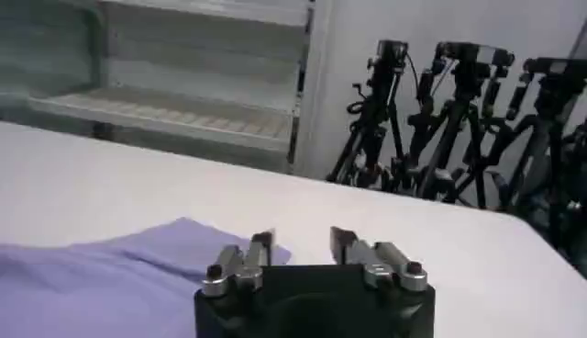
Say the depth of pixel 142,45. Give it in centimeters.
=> 126.4 centimeters, roughly.
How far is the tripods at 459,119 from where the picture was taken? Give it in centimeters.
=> It's about 98.3 centimeters away.
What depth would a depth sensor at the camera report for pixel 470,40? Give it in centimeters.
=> About 126.7 centimeters.
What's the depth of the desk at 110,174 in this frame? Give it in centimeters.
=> Roughly 48.2 centimeters.
